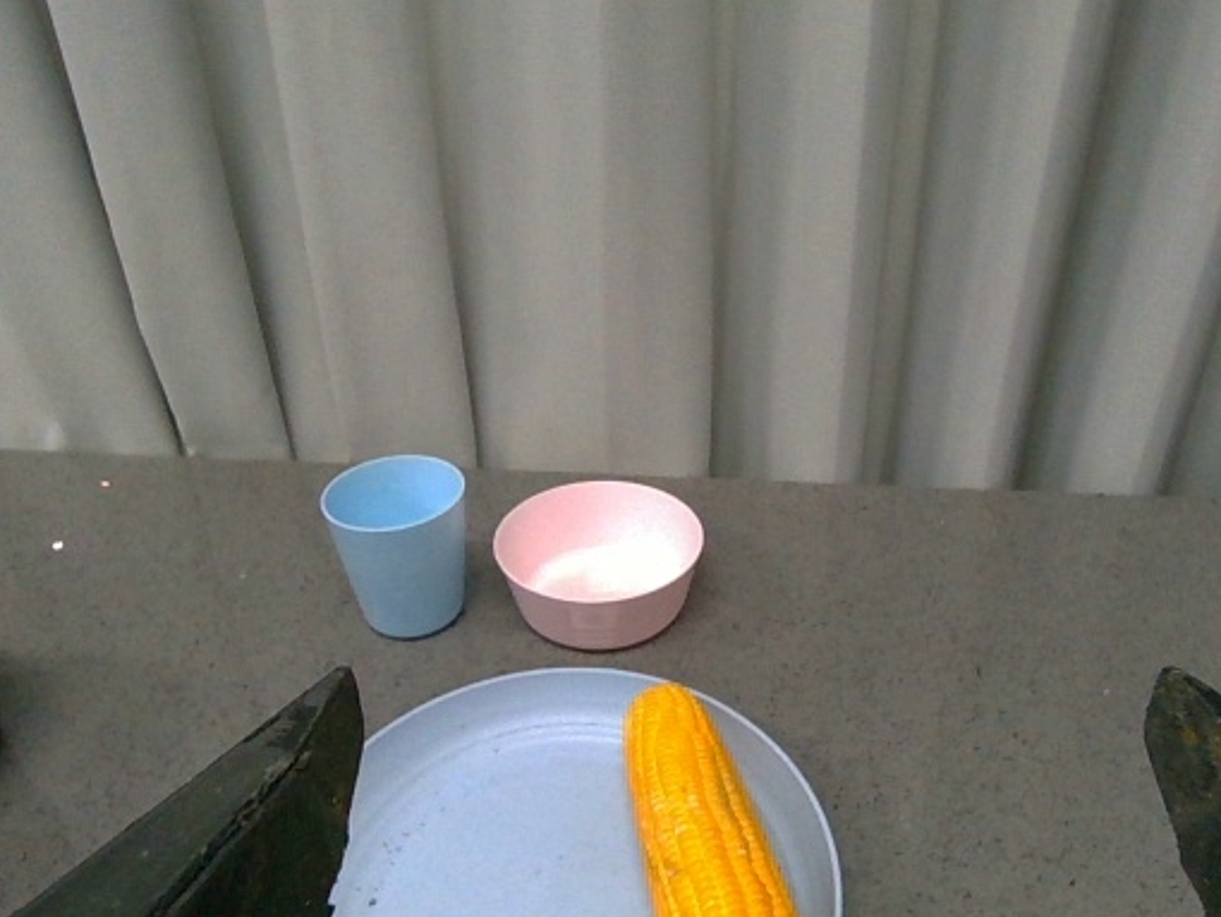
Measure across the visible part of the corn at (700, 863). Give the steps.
Physical span ≈ 4.9 cm
Edge pixels: (647, 877), (770, 846)
Apparent span = sqrt((770 - 647)^2 + (877 - 846)^2) = 127 px
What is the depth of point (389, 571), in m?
0.504
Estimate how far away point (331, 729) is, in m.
0.090
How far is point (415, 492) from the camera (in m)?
0.554
